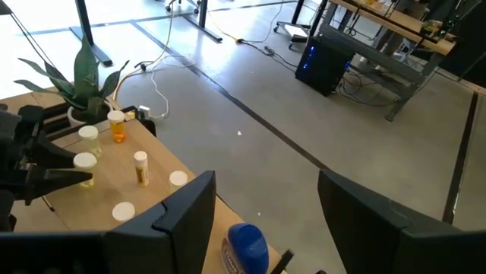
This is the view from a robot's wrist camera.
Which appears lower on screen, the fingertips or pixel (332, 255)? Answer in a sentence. Pixel (332, 255) is lower in the photo.
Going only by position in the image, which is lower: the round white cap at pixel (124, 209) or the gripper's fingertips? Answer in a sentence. The round white cap at pixel (124, 209) is lower in the image.
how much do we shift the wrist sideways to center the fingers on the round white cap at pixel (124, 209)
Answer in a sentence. Measured sideways from the fingers, the position of the round white cap at pixel (124, 209) is 17.2 cm to the left.
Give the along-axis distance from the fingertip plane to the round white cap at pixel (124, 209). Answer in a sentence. In the pointing direction, the distance still to close between the jaws and the round white cap at pixel (124, 209) is 17.1 cm.
